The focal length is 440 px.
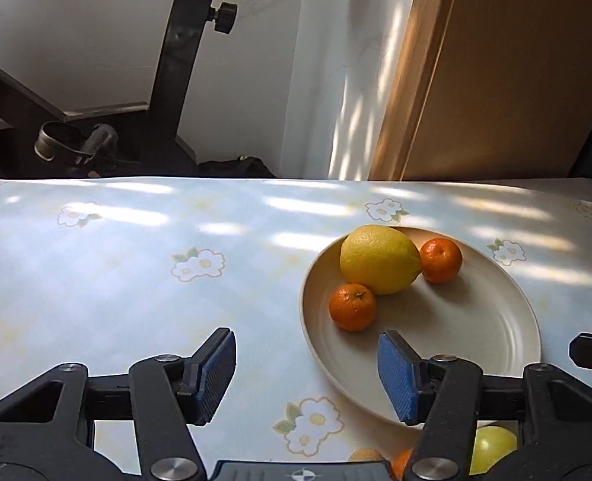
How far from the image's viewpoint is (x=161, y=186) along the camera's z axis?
0.439m

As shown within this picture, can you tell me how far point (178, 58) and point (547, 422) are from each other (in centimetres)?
72.7

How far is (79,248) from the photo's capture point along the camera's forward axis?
361 millimetres

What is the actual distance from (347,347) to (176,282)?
0.145 meters

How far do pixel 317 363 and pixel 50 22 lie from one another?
93.7 cm

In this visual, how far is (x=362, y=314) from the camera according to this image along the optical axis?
316 mm

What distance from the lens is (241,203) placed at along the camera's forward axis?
1.414ft

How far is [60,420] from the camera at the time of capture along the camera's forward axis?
0.229ft

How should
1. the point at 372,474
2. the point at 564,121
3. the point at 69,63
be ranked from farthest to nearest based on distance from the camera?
the point at 69,63 → the point at 564,121 → the point at 372,474

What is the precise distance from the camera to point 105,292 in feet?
1.082

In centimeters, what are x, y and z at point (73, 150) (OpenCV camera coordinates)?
(-32.6, -13.1, 58.3)

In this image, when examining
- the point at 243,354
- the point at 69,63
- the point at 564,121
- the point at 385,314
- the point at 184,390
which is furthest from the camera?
the point at 69,63

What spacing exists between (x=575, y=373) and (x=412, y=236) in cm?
19.6

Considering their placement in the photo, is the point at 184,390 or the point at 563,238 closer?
the point at 184,390

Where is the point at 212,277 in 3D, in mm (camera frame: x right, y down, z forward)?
(-69, 30, 358)

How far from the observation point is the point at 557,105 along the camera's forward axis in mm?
494

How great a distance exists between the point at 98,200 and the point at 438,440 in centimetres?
41.3

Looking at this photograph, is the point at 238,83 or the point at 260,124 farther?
the point at 260,124

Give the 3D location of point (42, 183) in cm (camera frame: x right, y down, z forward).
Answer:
(-27.7, -6.1, 42.4)

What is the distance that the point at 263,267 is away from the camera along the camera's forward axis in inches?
14.66

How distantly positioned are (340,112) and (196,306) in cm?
49.6

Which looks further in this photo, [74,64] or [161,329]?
[74,64]

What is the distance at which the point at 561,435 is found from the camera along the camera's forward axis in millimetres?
62
